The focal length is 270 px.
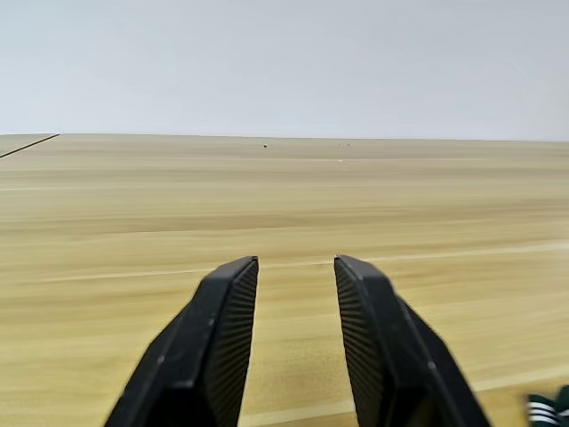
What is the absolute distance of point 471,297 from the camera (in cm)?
19.1

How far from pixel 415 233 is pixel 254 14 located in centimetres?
40.4

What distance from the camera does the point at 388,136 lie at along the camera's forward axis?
551 mm

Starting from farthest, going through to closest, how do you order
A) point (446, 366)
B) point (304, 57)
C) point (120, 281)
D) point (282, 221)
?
point (304, 57) → point (282, 221) → point (120, 281) → point (446, 366)

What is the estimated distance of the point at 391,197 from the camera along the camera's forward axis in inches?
13.16

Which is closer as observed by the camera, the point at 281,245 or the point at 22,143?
the point at 281,245

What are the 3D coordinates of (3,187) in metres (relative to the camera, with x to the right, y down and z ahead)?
(-0.333, -0.051, 0.308)

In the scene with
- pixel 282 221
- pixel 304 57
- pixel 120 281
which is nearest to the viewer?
pixel 120 281

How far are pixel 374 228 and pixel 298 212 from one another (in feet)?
0.261

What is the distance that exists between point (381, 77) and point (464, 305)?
1.475 ft

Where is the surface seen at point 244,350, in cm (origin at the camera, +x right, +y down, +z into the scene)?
(-1.3, 3.4, 7.7)

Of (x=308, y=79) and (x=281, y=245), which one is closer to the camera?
(x=281, y=245)

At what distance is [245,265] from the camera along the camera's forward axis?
3.35 inches

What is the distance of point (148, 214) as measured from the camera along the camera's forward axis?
0.878ft

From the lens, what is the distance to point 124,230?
0.242 m

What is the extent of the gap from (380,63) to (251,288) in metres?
0.529

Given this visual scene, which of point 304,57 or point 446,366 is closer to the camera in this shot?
point 446,366

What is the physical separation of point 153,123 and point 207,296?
0.507m

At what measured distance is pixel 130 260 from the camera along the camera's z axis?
0.208 metres

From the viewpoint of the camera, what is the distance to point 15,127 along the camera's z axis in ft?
1.496

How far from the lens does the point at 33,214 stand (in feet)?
0.842

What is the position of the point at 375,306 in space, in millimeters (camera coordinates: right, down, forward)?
(21, 18, 64)

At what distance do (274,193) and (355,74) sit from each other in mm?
309
